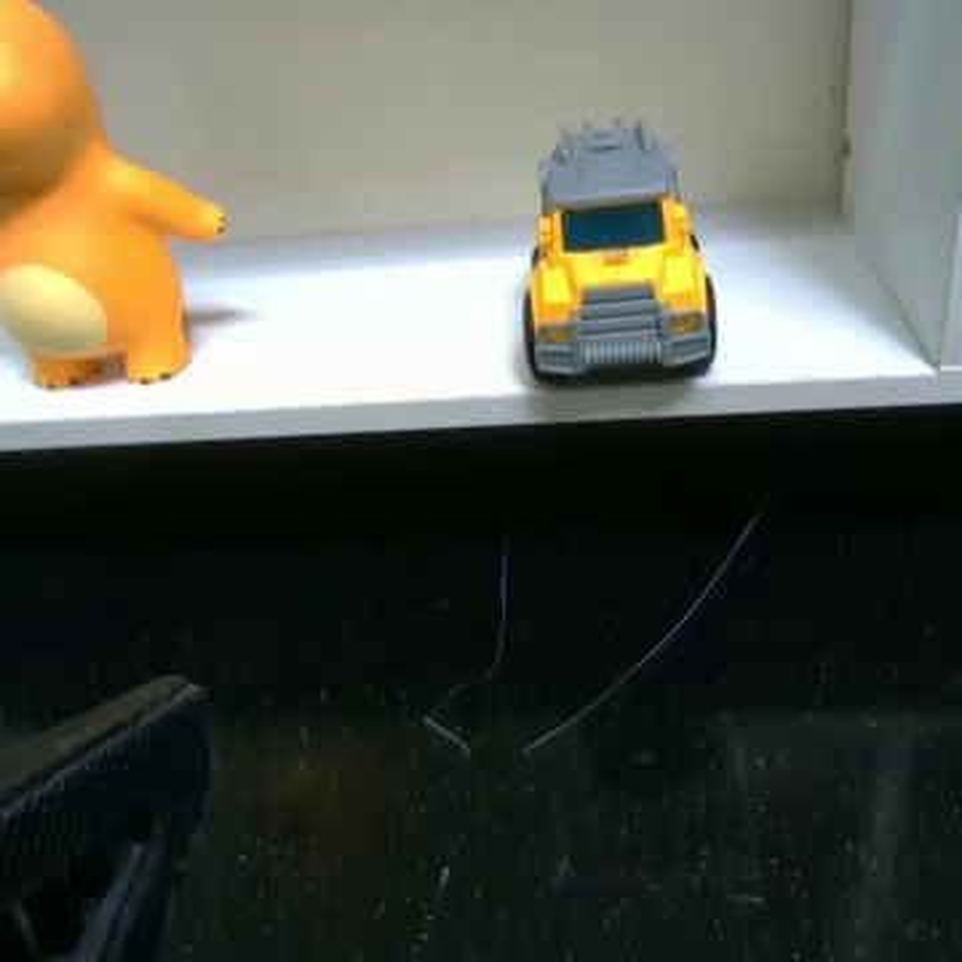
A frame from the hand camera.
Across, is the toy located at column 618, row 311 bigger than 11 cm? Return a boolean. False
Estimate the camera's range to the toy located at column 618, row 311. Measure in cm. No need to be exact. Approx. 27 cm.
